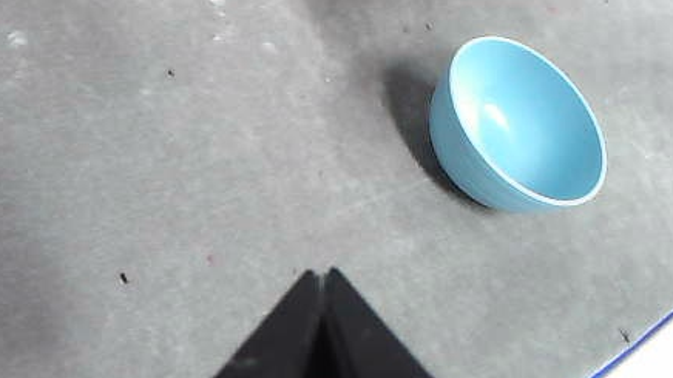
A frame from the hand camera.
[request] Gripper needs to go left or right to reach the bowl seen at [517, 124]?
[reply] right
[request] Tell me whether the jaws would still fall short of the bowl seen at [517, 124] once pushed 500 mm along their axis. Write 1 for yes and 0 for no.
[reply] 0
